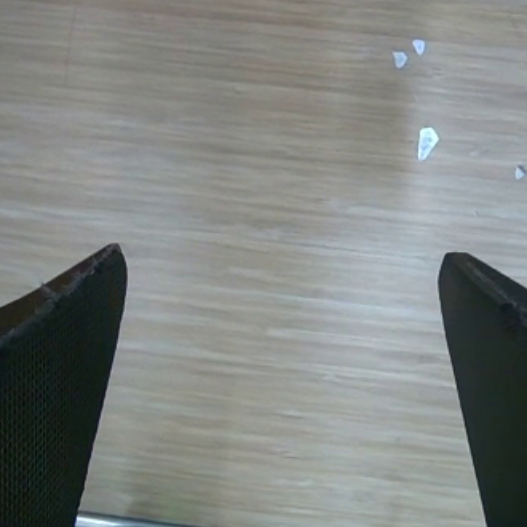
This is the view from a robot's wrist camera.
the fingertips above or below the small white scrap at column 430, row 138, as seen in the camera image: Below
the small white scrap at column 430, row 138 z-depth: 0.298 m
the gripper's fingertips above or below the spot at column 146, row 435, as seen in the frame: Above
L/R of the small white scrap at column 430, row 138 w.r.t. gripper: Right
